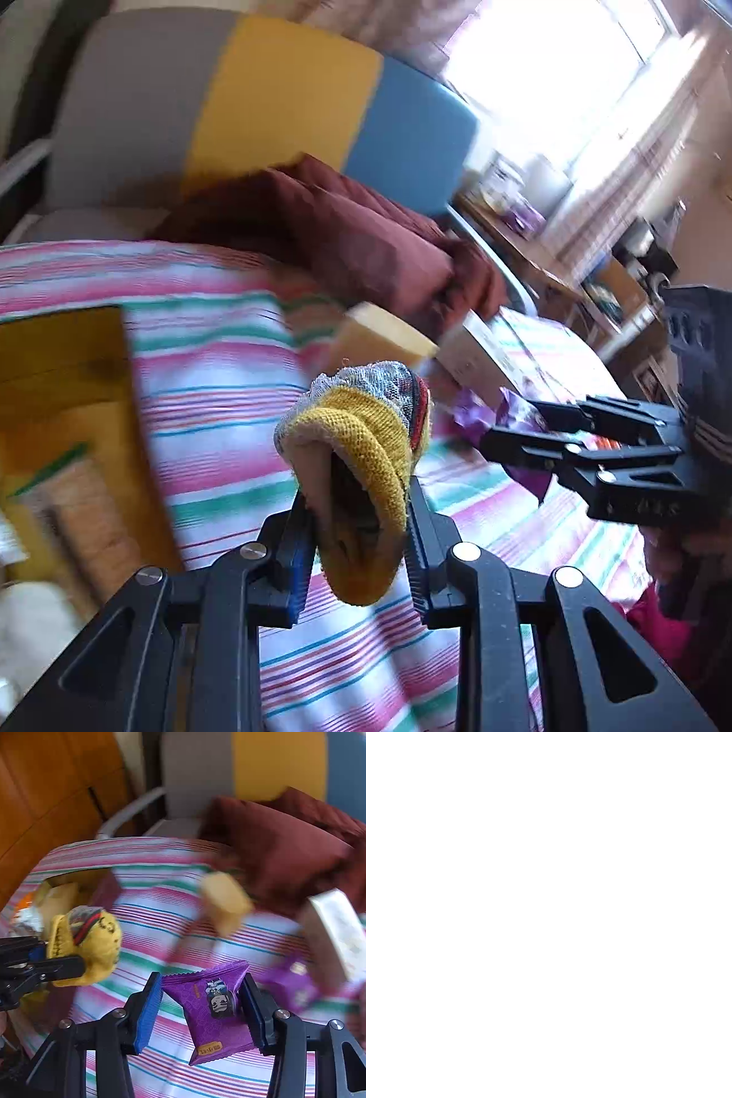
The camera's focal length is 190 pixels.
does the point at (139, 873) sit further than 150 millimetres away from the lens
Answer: yep
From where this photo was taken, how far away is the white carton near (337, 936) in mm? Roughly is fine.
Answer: roughly 146 millimetres
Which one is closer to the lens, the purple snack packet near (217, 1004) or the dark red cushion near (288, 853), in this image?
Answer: the purple snack packet
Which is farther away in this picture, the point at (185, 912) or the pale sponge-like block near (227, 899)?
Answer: the point at (185, 912)
